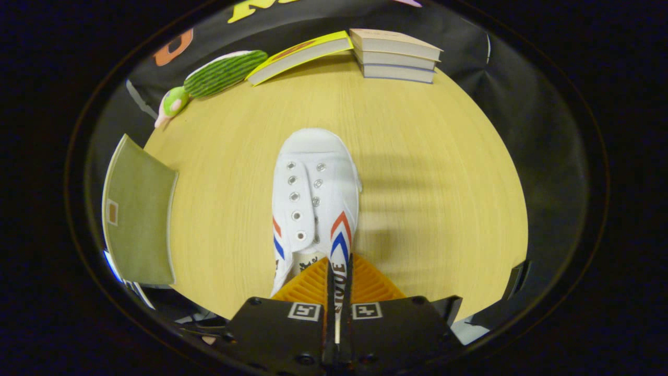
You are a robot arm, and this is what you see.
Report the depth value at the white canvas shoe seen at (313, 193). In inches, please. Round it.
about 6 in
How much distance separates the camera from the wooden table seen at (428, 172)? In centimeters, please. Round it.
about 19 cm
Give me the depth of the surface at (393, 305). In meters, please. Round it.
about 0.06 m
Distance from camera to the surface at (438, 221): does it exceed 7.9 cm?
yes
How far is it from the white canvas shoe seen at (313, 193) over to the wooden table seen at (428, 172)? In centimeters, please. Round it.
about 14 cm
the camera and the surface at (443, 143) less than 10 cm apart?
no
